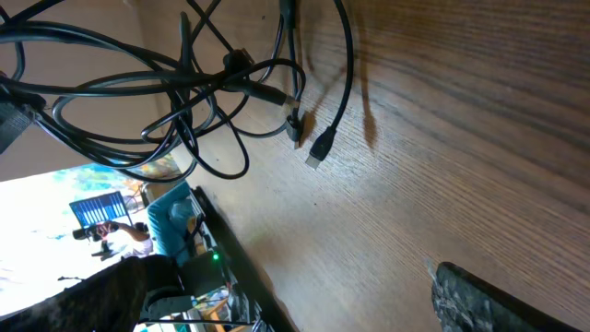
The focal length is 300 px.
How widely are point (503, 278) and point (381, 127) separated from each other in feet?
0.300

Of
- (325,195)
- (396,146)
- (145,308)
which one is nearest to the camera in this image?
(396,146)

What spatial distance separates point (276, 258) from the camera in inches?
14.25

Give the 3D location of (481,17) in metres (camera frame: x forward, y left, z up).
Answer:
(0.112, -0.072, 0.056)

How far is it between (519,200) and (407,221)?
2.40 inches

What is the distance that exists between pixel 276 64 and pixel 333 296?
0.665 feet

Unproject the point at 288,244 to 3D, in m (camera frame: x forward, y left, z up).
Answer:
(0.319, 0.005, -0.085)

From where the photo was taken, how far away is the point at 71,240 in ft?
7.704

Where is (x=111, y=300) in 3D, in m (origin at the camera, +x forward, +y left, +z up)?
(0.076, 0.047, -0.035)

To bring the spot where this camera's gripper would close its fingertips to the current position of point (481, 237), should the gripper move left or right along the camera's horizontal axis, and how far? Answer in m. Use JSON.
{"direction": "right", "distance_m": 0.086}

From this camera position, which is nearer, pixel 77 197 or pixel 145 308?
pixel 145 308

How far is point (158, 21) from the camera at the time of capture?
576mm

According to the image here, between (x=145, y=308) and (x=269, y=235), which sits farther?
(x=145, y=308)

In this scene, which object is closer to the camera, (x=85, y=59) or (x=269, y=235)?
(x=269, y=235)

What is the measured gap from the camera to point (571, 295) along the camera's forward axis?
0.363ft

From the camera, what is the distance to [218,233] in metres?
0.526

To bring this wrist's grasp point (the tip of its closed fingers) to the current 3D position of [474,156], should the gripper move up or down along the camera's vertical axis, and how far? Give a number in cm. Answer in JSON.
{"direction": "up", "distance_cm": 3.9}

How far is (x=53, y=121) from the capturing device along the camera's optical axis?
0.173 metres

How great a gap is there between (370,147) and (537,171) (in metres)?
0.084

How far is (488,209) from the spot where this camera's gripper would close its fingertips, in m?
0.093

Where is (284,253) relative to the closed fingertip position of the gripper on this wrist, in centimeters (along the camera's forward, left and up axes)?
(24.0, 0.9, -6.4)

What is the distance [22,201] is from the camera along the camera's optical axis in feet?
7.321

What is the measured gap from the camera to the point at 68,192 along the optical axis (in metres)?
2.339

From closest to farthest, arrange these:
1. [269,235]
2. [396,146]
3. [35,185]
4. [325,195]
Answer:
[396,146]
[325,195]
[269,235]
[35,185]

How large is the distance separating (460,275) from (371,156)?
0.105 m

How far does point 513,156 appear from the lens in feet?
0.376

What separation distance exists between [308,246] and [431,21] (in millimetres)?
212
